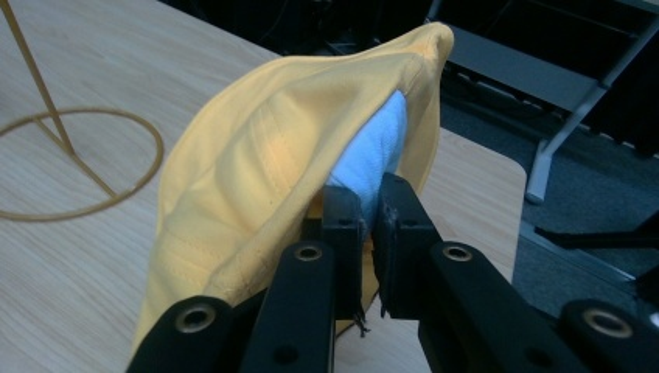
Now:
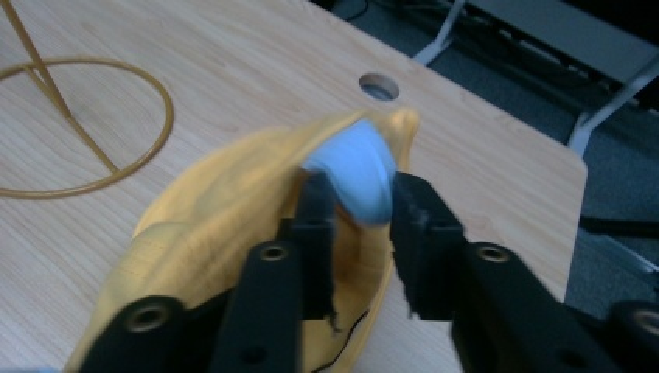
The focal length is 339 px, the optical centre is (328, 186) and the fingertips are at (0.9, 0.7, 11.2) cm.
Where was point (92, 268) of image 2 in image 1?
[95, 274]
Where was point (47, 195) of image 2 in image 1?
[54, 217]
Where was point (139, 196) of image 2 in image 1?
[136, 215]
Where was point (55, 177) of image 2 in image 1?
[60, 204]
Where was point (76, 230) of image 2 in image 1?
[81, 245]
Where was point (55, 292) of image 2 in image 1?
[63, 295]
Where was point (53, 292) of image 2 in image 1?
[62, 295]
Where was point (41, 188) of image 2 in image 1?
[48, 212]
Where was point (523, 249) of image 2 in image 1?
[480, 246]
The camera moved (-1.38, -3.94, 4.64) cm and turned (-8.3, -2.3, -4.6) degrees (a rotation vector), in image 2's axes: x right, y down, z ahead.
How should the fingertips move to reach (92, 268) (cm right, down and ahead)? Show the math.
Same point in image 1: (95, 274)
Lens distortion: small
With the camera's turn undone = (95, 274) rotated by (8.3, 2.3, 4.6) degrees = (115, 204)
Disparity in y = 204 − 268 = -64 px
Pixels from centre = 204 − 186 = 18 px
Depth = (focal length × move down − pixels from centre × move ahead) ÷ disparity = (339 × (-3.94) − 18 × 4.64) ÷ (-64) = (-1335.66 − 83.52) ÷ (-64) = -1419.18 ÷ (-64) = 22.2 cm
Right of the camera ≈ -15.7 cm
Down from the camera ≈ 5.4 cm
Offset = (right, down, depth) − fingertips = (-15.7, 5.4, 22.2) − (0.9, 0.7, 11.2) = (-16.6, 4.7, 11.0) cm
Is that point where the fingertips would close? no
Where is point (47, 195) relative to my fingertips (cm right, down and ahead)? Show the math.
Same point in image 1: (54, 217)
Lens distortion: small
With the camera's turn undone = (54, 217) rotated by (8.3, 2.3, 4.6) degrees = (76, 147)
Disparity in y = 147 − 195 = -48 px
Pixels from centre = 147 − 186 = -39 px
Depth = (focal length × move down − pixels from centre × move ahead) ÷ disparity = (339 × (-3.94) − (-39) × 4.64) ÷ (-48) = (-1335.66 − (-180.96)) ÷ (-48) = -1154.7 ÷ (-48) = 24.1 cm
Right of the camera ≈ -20.2 cm
Down from the camera ≈ 0.6 cm
Offset = (right, down, depth) − fingertips = (-20.2, 0.6, 24.1) − (0.9, 0.7, 11.2) = (-21.1, -0.1, 12.9) cm
Is that point where the fingertips would close? no
